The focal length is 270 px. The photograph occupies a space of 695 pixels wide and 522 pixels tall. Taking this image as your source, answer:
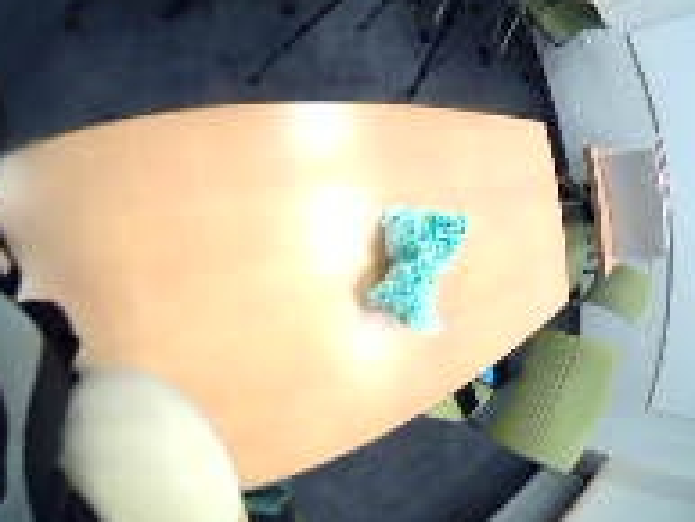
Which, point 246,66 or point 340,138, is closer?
point 340,138

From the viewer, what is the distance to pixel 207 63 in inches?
32.58

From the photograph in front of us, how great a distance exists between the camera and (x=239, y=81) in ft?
2.906

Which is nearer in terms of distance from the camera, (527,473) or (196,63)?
(196,63)

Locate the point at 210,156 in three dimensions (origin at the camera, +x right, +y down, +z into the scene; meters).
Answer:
(-0.135, -0.102, 0.241)

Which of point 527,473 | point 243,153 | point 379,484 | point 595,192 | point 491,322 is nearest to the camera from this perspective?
point 243,153

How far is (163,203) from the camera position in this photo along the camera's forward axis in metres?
0.226

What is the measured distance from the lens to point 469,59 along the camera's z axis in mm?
1386

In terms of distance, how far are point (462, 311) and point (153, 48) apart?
1353 millimetres

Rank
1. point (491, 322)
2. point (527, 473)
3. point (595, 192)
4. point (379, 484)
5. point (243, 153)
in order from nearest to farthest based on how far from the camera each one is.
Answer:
point (243, 153)
point (491, 322)
point (595, 192)
point (379, 484)
point (527, 473)

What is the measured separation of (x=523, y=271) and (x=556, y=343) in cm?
57.7

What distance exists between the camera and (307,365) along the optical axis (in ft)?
0.967

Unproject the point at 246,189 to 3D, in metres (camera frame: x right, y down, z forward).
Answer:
(-0.101, -0.072, 0.258)

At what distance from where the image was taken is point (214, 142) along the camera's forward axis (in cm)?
24.1

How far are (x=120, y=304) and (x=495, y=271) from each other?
509 millimetres

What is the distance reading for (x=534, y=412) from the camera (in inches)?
28.22

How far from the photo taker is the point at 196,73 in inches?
32.12

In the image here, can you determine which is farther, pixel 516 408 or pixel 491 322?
pixel 516 408

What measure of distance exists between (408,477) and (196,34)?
8.074ft

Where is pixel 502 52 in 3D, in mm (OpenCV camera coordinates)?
(1160, -1600, 1527)

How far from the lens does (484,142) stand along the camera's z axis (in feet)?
1.295

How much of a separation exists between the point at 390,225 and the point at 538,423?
897 millimetres

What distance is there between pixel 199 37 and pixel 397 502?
101.72 inches
